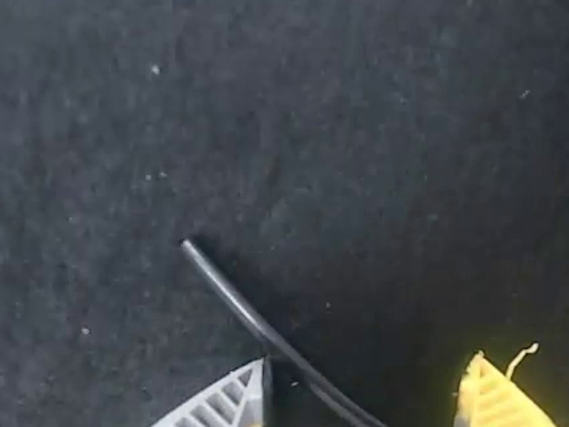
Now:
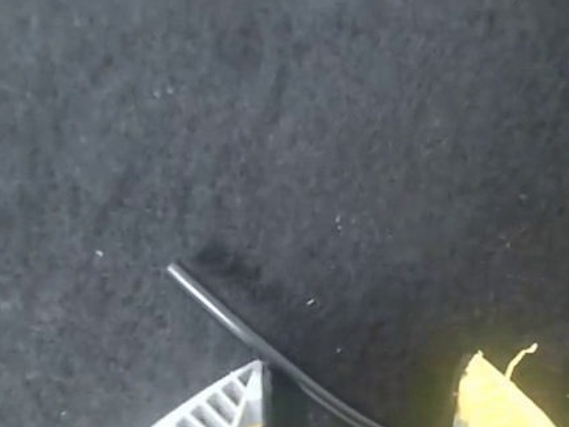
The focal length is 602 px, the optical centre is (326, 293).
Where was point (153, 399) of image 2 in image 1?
out of view
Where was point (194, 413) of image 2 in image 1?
on the gripper
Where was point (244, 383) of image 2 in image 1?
on the gripper
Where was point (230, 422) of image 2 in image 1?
on the gripper
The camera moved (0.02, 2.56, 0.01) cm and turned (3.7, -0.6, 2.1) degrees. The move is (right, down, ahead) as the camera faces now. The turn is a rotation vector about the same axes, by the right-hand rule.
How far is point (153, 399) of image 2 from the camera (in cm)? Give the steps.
In image 1: out of view, so can't triangulate
Depth by eye ≈ 12.5 cm
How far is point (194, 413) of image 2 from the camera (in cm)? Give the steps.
In image 1: it moves with the camera, so can't triangulate
Depth by eye ≈ 10.5 cm
